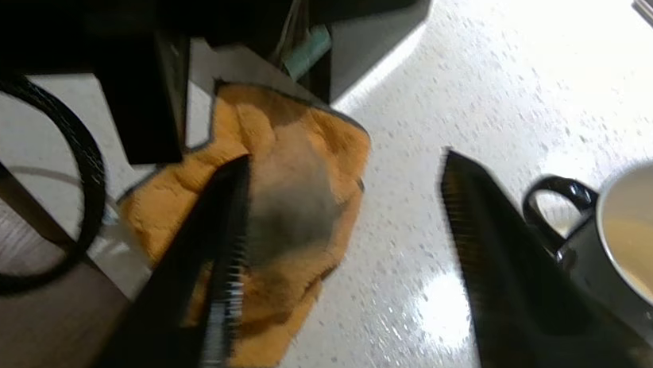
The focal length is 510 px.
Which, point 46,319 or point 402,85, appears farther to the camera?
point 46,319

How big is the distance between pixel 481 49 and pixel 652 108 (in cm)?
14.2

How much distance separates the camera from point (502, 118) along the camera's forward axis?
0.408m

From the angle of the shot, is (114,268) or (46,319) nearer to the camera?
(114,268)

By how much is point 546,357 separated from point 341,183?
0.272 meters

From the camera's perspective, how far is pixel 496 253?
0.093m

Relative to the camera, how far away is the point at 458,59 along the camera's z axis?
1.435 ft

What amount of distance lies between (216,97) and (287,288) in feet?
0.620

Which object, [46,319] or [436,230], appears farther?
[46,319]

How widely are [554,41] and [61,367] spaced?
1.173 meters

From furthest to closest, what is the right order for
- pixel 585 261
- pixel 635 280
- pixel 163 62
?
pixel 635 280 → pixel 585 261 → pixel 163 62

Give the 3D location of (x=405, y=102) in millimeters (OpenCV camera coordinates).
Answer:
(64, -66, 417)

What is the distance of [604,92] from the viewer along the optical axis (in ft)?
1.373

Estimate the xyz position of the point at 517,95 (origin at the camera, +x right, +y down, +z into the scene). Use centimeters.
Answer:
(15.4, -7.1, 41.8)

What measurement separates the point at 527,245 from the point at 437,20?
1.317 ft

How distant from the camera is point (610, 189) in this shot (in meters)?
0.268

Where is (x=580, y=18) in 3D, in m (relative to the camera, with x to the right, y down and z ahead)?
(0.224, -0.146, 0.458)

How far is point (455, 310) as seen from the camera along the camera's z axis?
0.336 meters

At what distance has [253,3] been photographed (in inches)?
6.12

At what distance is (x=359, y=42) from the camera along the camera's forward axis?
0.381 m

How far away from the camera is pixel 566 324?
7.9cm

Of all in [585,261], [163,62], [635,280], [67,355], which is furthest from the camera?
[67,355]

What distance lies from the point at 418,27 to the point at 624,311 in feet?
0.956
